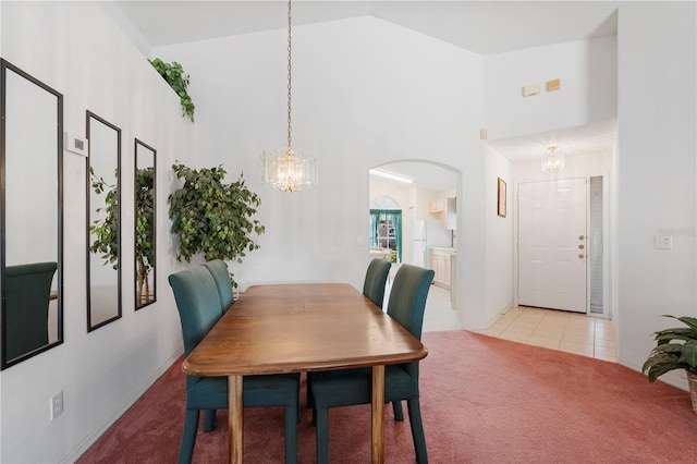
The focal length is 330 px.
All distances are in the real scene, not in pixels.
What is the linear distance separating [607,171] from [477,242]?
2191 mm

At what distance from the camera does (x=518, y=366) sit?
2.88m

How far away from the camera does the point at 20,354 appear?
1375 millimetres

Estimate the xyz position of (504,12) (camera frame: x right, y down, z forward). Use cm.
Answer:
(157, -220, 331)

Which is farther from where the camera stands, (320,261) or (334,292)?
(320,261)

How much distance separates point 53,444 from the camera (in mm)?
1542

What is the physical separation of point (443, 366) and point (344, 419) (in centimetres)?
121

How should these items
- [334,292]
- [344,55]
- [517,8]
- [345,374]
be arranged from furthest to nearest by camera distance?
[344,55]
[517,8]
[334,292]
[345,374]

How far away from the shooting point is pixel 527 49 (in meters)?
3.75

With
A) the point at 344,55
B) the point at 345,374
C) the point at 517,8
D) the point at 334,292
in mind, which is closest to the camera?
the point at 345,374

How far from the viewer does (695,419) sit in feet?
6.80

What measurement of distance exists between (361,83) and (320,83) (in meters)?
0.47

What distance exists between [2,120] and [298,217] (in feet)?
8.46

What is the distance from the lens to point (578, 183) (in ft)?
15.4

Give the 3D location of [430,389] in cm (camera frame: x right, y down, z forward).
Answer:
(61, 117, 246)

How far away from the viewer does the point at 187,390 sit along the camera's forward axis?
59.6 inches

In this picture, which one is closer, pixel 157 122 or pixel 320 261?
pixel 157 122

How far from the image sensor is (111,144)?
2094 mm

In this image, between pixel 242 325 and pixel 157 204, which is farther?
pixel 157 204

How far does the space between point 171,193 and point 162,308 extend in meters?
1.04

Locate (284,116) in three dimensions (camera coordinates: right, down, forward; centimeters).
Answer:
(-72, -131, 373)

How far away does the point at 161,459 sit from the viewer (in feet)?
5.47

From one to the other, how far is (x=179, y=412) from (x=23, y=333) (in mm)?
1046
